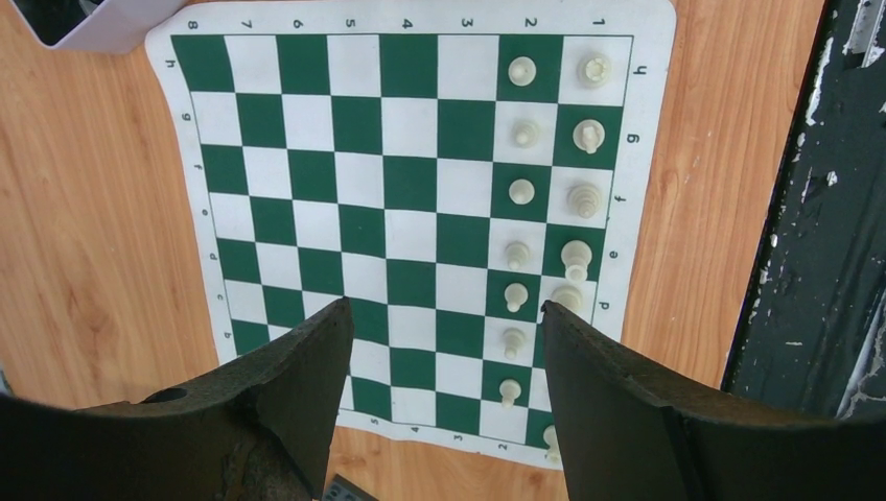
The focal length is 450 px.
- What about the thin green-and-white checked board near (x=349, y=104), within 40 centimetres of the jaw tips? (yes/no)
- Yes.
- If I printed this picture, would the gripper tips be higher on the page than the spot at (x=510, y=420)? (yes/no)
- Yes.
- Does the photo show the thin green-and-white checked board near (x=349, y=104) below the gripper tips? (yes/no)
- No.
